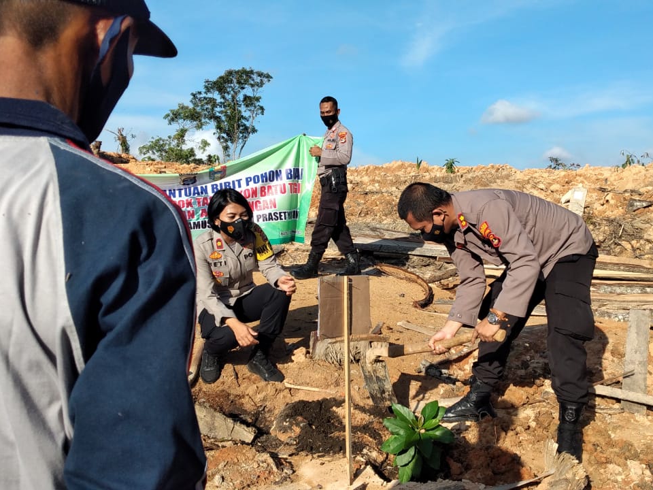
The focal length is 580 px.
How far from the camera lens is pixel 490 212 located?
362 cm

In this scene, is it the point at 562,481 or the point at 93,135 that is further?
the point at 562,481

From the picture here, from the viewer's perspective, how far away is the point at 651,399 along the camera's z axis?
14.3 feet

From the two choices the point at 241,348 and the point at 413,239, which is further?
the point at 413,239

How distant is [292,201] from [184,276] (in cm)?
660

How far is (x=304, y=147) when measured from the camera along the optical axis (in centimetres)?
756

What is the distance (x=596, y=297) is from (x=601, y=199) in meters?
5.24

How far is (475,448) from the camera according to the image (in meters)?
4.07

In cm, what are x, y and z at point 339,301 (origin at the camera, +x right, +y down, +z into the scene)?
(9, 38, 395)

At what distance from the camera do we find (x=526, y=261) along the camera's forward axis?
3548mm

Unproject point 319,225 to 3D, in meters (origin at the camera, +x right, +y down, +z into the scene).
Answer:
(-0.09, -0.25, 7.51)

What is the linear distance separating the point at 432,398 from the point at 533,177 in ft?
36.2

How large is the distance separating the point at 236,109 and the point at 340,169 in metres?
13.2

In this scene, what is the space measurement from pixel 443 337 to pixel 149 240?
3231 millimetres

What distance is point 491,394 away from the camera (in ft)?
15.4

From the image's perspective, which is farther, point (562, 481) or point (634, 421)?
point (634, 421)

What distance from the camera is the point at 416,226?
375 centimetres

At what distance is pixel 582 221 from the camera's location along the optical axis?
4017 mm

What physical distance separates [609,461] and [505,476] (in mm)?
756

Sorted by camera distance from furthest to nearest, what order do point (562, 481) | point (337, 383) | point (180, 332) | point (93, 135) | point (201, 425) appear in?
point (337, 383), point (201, 425), point (562, 481), point (93, 135), point (180, 332)

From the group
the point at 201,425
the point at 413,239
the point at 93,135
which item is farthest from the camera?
the point at 413,239

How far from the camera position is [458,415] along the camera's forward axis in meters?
4.41

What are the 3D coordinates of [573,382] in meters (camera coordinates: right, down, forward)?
(1.64, 0.91, 3.73)
